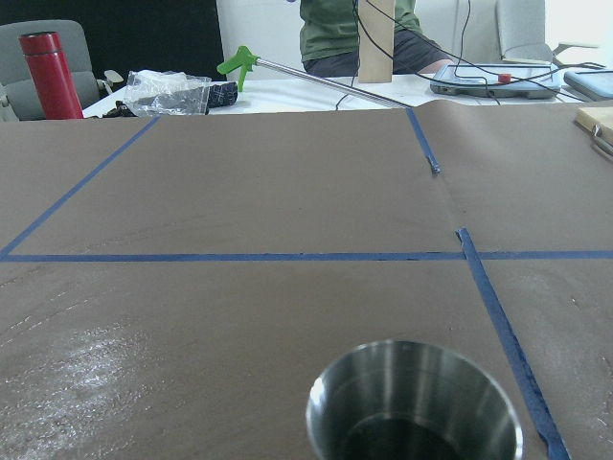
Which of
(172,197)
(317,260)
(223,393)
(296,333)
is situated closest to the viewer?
(223,393)

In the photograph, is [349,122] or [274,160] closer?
[274,160]

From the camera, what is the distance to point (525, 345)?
26.9 cm

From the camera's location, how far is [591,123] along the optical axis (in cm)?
55.9

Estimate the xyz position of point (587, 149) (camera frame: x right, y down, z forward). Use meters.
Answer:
(0.326, -0.096, 0.515)

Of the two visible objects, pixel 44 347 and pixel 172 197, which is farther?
pixel 172 197

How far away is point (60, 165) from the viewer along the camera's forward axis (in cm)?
56.8

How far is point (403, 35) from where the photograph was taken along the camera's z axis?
1.49 m

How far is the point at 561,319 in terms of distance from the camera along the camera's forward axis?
0.936ft

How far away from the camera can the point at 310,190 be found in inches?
18.36

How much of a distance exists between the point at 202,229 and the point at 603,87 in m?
1.01

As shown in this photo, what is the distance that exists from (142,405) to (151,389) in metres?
0.01

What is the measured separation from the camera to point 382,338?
280 millimetres

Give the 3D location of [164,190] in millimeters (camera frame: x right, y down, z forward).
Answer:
(-156, -46, 487)

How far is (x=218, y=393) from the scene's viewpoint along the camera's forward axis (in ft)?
0.82

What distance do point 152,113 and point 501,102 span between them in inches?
30.84

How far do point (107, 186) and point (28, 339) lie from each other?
24.2 centimetres

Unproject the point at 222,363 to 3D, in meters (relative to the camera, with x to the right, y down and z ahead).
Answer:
(-0.051, 0.079, 0.270)

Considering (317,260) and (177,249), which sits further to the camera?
(177,249)

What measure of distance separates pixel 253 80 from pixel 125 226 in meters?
1.02

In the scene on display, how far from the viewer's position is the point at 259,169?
52.1 centimetres

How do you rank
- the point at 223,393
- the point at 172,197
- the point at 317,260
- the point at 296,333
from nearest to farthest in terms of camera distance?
the point at 223,393 → the point at 296,333 → the point at 317,260 → the point at 172,197

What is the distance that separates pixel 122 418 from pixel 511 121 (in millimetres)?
592
